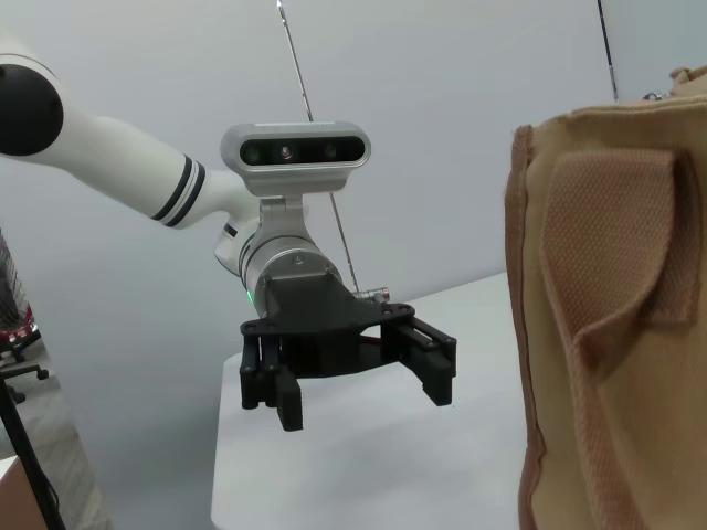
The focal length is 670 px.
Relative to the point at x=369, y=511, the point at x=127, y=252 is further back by 0.38 m.
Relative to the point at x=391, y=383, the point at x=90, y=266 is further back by 0.19 m.
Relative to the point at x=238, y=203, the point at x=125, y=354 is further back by 0.26 m.
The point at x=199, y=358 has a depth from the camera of 0.84 m.
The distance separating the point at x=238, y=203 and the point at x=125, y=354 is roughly 0.36 m.
